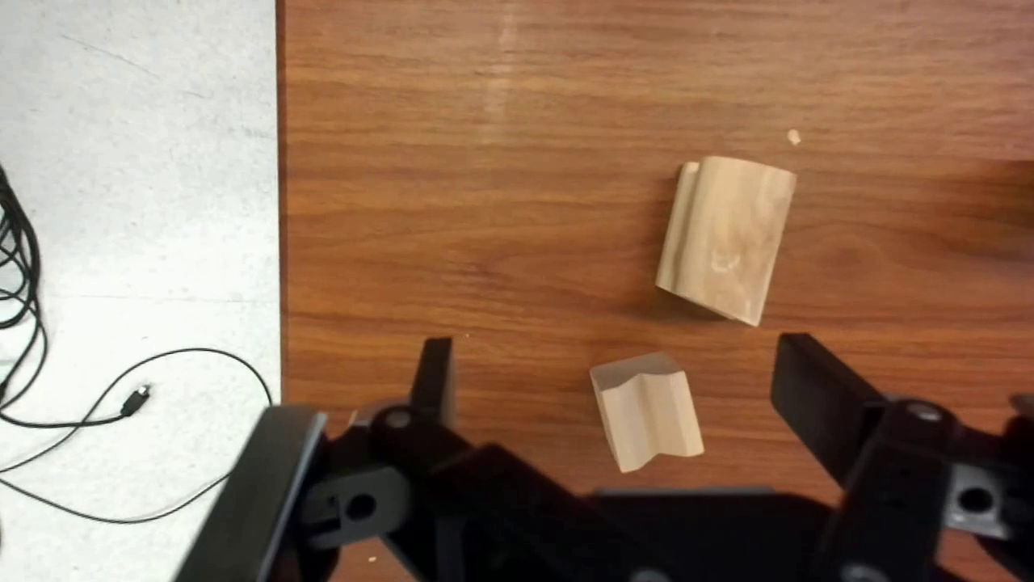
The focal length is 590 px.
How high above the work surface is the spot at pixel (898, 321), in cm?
0.0 centimeters.

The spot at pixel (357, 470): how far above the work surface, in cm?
12.2 centimeters.

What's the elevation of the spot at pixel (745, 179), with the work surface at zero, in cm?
3.2 centimeters.

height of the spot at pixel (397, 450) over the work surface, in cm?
12.2 centimeters.

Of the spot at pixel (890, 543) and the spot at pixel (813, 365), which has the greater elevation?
The spot at pixel (890, 543).

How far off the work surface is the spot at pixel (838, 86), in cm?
0.0 centimeters.

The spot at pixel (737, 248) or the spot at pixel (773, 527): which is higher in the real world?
The spot at pixel (773, 527).

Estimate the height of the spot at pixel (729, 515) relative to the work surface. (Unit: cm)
13.8 centimeters.

